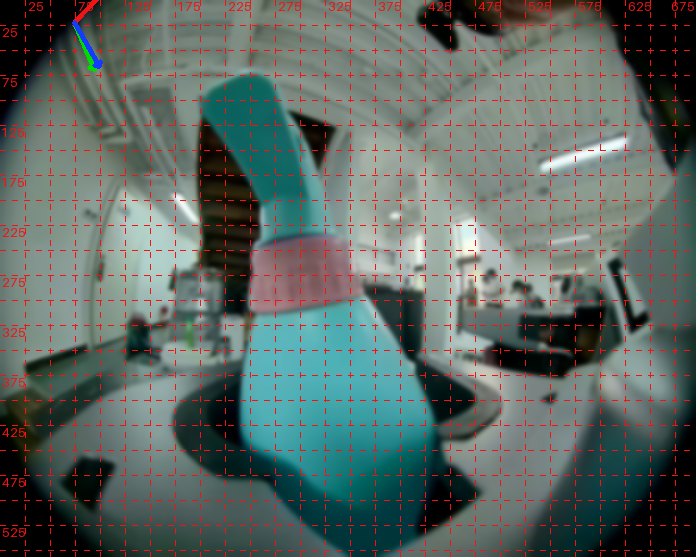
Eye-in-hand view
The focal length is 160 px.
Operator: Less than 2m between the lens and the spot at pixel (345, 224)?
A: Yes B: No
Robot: A
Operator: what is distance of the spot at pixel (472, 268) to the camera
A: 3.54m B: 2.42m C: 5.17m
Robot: C
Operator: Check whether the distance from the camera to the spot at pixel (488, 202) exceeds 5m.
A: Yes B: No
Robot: B
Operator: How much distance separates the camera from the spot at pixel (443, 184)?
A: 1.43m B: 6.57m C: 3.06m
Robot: A
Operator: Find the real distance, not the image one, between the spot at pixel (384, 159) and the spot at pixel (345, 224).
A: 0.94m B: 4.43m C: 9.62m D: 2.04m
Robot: B
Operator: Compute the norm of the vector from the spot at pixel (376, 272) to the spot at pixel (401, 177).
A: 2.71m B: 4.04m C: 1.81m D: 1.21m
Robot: B
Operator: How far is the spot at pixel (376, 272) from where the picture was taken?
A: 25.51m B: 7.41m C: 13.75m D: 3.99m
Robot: B
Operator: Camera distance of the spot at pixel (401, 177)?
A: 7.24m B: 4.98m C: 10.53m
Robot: B
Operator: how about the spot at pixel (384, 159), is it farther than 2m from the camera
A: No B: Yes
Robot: B
